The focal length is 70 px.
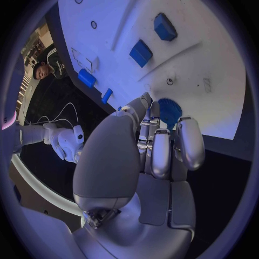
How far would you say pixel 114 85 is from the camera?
19.2 centimetres

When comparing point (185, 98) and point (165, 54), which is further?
point (185, 98)

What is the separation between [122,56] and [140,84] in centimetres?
5.8

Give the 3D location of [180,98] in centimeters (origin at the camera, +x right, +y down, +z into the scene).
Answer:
(8.5, -4.3, 10.5)

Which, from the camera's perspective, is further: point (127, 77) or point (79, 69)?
point (79, 69)

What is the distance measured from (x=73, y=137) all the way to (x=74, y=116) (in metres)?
0.778

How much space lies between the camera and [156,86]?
11.8 centimetres

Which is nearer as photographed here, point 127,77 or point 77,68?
point 127,77

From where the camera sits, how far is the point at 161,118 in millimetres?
152

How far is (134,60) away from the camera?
0.092 metres

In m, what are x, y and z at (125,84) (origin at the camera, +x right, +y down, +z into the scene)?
(-0.012, -0.087, 0.162)

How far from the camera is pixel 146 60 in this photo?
0.068 metres

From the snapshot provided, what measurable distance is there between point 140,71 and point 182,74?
6.4 cm

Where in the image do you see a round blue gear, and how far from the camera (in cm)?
[169,110], 12.8 cm

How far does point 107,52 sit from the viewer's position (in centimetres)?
10.6

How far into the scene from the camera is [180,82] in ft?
0.275

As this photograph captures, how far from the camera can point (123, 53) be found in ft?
0.293

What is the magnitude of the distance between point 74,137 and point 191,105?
1.195 ft
